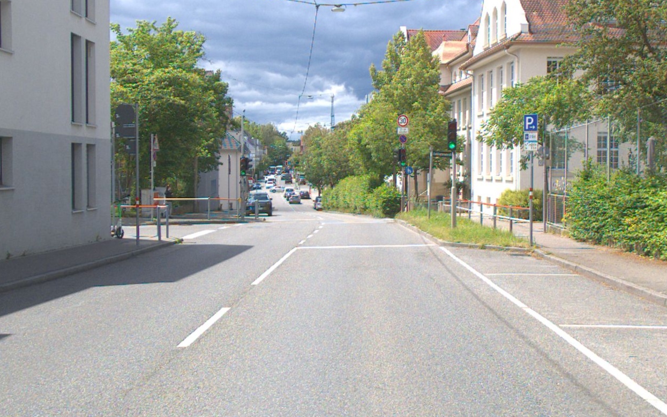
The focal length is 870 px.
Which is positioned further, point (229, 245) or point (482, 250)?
point (229, 245)

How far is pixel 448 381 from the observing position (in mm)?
7125

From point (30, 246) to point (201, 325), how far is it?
1146 centimetres

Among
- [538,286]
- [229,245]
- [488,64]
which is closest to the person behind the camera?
[538,286]

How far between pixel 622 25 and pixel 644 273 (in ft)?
18.2

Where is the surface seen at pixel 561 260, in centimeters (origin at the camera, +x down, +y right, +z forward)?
(106, 491, 1860)

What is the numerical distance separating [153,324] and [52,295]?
4364 mm

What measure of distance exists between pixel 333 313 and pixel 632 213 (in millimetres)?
11009

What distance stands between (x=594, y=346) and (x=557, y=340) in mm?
381

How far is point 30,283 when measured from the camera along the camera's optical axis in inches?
601

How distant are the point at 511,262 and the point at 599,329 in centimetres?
936

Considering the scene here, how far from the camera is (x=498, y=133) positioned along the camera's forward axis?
36.6m

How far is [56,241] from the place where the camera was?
22.0 metres

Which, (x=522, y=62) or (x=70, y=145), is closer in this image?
(x=70, y=145)

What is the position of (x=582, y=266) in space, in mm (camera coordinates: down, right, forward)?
(1081, 4917, 17011)

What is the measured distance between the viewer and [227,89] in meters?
66.2

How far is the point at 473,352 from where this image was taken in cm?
839

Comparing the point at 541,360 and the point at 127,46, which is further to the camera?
the point at 127,46

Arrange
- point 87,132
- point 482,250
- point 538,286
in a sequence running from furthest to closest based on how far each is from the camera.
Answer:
point 87,132 → point 482,250 → point 538,286

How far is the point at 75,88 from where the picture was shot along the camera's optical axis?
24078 millimetres

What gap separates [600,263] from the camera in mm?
17375

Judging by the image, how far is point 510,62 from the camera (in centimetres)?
4993

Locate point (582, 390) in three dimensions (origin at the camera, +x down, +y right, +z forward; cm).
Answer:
(137, 197, 683)
